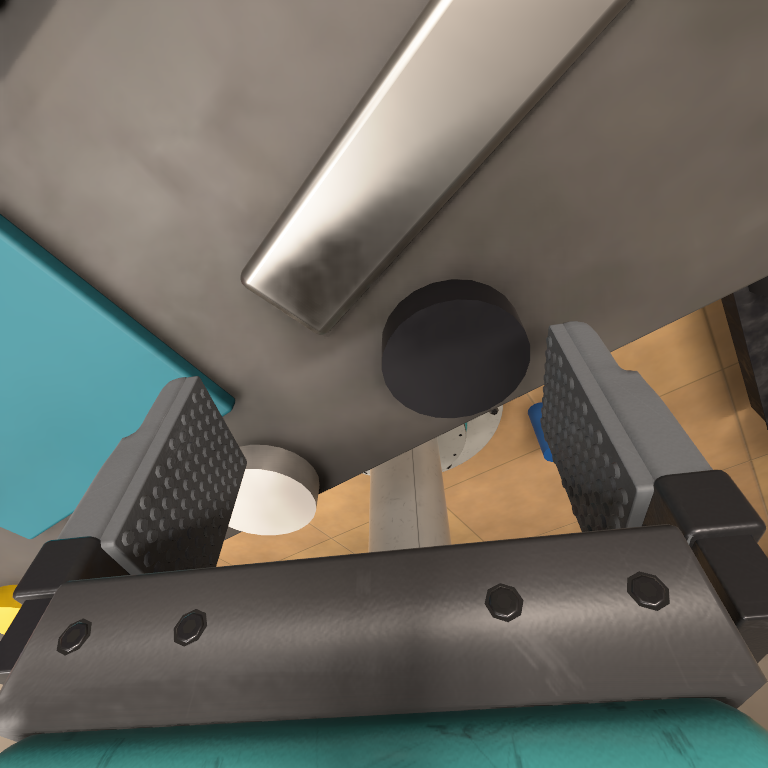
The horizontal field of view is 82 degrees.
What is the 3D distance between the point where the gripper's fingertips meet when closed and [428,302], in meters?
0.04

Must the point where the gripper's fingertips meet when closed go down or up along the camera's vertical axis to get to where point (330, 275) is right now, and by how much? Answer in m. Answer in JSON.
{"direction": "up", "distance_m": 0.040}

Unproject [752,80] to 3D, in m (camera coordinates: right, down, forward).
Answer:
(0.096, -0.079, 0.115)

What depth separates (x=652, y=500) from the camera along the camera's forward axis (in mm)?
75

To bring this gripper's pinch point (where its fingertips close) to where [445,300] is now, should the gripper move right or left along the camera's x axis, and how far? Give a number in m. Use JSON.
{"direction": "right", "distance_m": 0.021}

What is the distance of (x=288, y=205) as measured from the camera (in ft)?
0.43

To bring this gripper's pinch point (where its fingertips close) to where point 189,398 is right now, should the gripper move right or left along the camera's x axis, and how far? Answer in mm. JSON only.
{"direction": "left", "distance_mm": 50}

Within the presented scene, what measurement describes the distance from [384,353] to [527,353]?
0.05 metres

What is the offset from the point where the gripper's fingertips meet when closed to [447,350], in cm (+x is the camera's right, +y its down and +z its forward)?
(2.3, -1.7, 2.1)

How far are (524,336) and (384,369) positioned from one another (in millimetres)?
49

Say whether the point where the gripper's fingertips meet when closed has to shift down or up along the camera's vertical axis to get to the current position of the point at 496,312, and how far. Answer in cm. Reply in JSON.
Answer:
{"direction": "up", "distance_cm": 2.8}

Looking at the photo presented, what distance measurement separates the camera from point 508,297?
15.5 cm

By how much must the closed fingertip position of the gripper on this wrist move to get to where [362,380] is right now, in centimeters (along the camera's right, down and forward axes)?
(-0.7, -0.7, 4.7)

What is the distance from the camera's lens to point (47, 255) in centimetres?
14.1

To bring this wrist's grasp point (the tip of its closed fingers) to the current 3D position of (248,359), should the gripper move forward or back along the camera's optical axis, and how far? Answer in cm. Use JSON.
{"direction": "forward", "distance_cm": 4.0}

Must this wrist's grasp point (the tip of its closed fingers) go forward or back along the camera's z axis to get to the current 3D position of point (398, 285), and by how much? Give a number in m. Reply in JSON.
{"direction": "forward", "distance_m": 0.021}

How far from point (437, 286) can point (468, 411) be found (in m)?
0.05

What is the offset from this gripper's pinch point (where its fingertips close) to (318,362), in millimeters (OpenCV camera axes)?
(-24, -14, 41)

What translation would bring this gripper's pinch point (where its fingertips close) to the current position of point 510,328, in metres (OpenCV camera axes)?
(0.043, -0.024, 0.015)

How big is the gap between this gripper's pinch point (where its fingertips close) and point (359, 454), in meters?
0.08
